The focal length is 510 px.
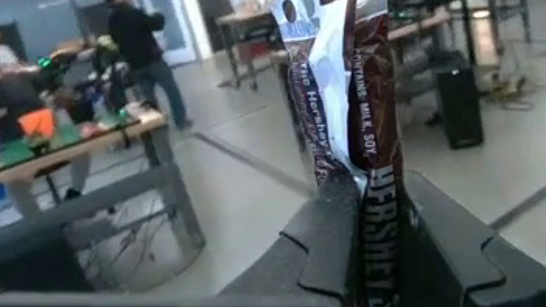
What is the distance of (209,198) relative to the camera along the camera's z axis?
3825 millimetres

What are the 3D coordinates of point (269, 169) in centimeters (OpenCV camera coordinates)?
(-1.4, 11.5, 401.4)

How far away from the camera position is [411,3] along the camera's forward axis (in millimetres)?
3903

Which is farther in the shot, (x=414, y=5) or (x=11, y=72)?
(x=414, y=5)

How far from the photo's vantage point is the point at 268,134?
4769mm

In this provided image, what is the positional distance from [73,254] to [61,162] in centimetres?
54.5

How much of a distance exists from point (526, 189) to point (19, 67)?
3158 mm

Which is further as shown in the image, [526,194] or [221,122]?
[221,122]

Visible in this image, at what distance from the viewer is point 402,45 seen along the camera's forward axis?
11.877 feet

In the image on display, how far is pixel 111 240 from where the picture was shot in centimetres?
342.6

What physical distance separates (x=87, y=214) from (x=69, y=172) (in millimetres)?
836

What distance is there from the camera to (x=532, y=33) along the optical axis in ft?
16.274

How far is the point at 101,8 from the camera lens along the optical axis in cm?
483.8

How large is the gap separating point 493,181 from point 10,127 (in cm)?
295.1

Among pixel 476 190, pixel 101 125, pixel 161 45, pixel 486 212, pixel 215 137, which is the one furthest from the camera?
pixel 161 45

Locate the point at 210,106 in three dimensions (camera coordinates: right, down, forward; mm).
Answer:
(-716, -559, 6022)

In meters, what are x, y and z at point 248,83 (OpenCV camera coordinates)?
(-0.298, -0.883, 6.331)

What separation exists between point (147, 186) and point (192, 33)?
2.862 meters

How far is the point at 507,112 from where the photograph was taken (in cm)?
371.7

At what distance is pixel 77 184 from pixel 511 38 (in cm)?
421.2

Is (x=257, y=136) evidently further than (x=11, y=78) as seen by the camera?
Yes

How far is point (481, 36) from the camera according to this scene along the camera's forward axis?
4.353 m

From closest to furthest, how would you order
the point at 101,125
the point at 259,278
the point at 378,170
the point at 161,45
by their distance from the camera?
the point at 259,278 < the point at 378,170 < the point at 101,125 < the point at 161,45
